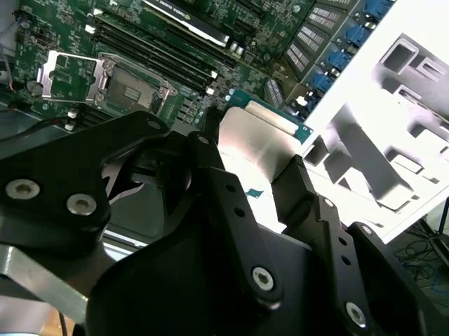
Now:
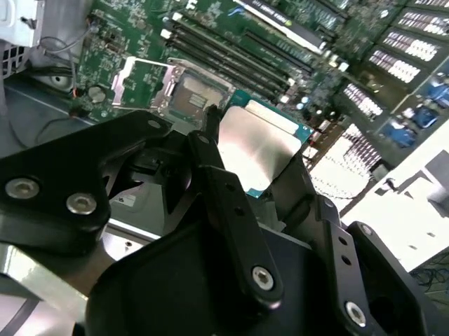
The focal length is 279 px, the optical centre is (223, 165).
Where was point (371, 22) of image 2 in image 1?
[286, 16]
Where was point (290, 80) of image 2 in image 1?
[212, 72]
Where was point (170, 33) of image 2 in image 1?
[94, 28]
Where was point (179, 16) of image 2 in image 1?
[100, 12]
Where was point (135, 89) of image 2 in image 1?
[71, 83]
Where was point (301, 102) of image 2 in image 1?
[230, 94]
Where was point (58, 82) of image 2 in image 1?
[1, 77]
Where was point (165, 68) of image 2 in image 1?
[95, 62]
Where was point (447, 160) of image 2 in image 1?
[369, 150]
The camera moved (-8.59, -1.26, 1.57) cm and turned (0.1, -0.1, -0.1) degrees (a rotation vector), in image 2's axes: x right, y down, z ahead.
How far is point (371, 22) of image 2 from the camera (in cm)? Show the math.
In image 1: (286, 16)
Lens distortion: small
Corrected for the turn = (286, 16) rotated by (-0.1, 0.1, 0.1) degrees = (287, 17)
Disparity in x = 287 - 371 = -84 px
Pixels from centre = 287 - 223 = 64 px
Depth = (focal length × move right - pixels from centre × move ahead) / disparity = (279 × (-8.59) - 64 × 1.57) / (-84) = (-2396.61 - 100.48) / (-84) = -2497.09 / (-84) = 29.7 cm
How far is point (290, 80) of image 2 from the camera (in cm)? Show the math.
In image 1: (212, 72)
Lens distortion: small
Corrected for the turn = (212, 72) rotated by (-0.1, 0.1, 0.1) degrees = (213, 73)
Disparity in x = 213 - 290 = -77 px
Pixels from centre = 213 - 223 = -10 px
Depth = (focal length × move right - pixels from centre × move ahead) / disparity = (279 × (-8.59) - (-10) × 1.57) / (-77) = (-2396.61 - (-15.7)) / (-77) = -2380.91 / (-77) = 30.9 cm
